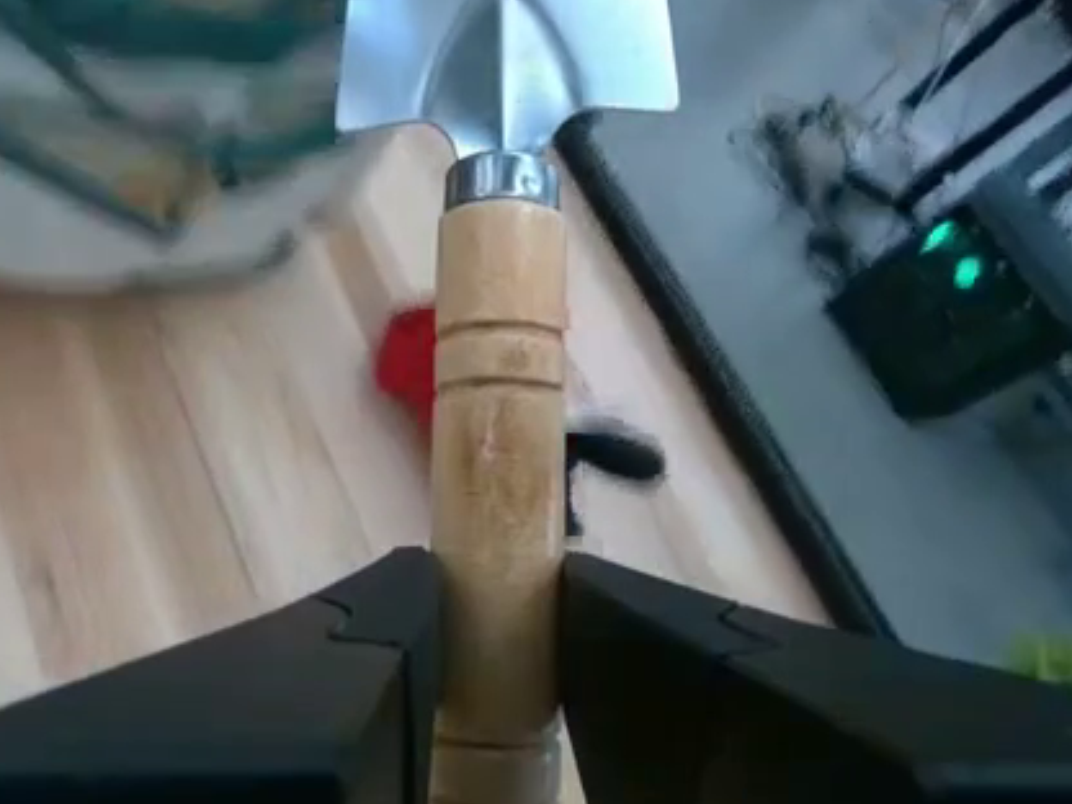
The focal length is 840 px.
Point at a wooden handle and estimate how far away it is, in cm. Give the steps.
Position in the image: (501, 305)
Edges: (436, 553), (560, 555)
Span in the image = sqrt((560 - 436)^2 + (555 - 553)^2) = 124 px
Physical span: about 1.4 cm
Distance from the camera = focal length * physical span / span in the image = 840 * 1.4 / 124 = 9.5 cm
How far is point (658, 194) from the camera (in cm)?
269.5
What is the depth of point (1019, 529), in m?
2.830
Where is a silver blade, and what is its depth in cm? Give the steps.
Position in the image: (483, 57)
Edges: (344, 68), (673, 68)
Span in the image = 673 - 344 = 329 px
Physical span: about 4.9 cm
Distance from the camera = focal length * physical span / span in the image = 840 * 4.9 / 329 = 12.5 cm
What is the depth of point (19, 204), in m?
0.252
